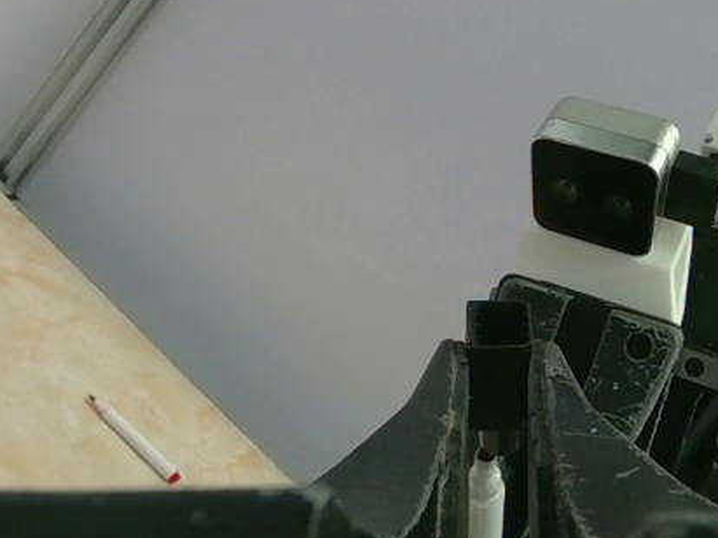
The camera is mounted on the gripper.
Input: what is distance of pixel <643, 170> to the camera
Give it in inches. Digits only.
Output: 8.2
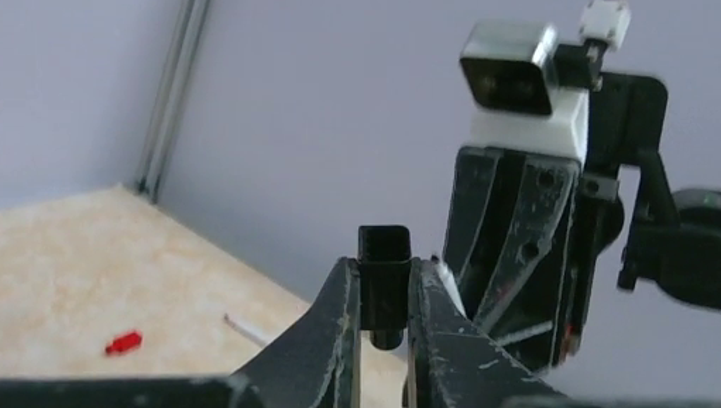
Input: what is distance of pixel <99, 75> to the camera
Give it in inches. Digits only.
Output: 30.6
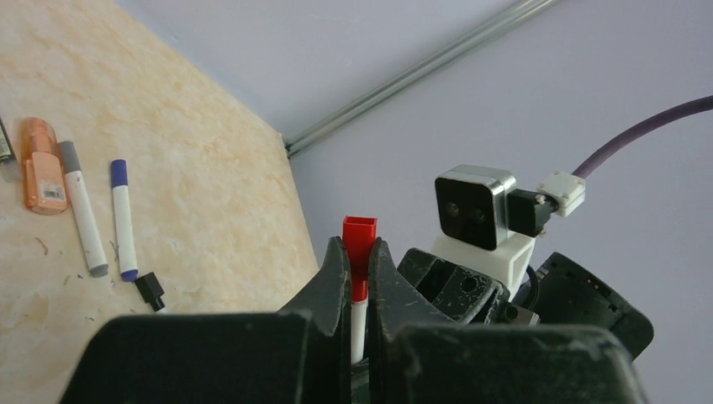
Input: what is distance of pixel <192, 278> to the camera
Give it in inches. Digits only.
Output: 14.9
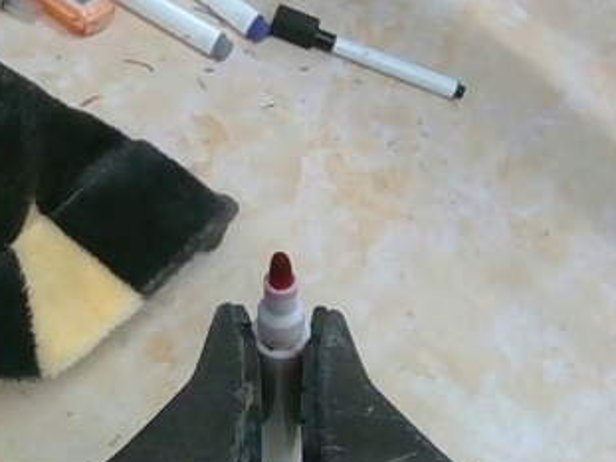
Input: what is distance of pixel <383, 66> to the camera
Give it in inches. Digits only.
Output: 17.2
